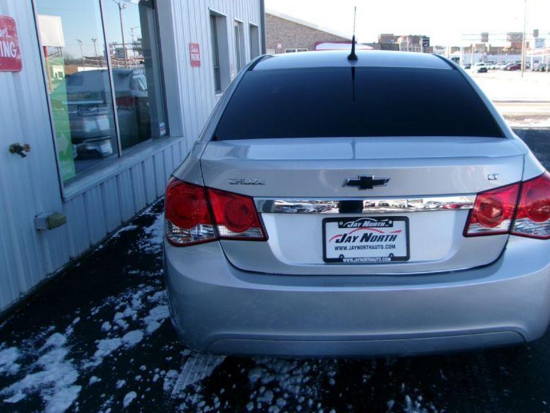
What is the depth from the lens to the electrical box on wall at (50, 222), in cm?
393.4
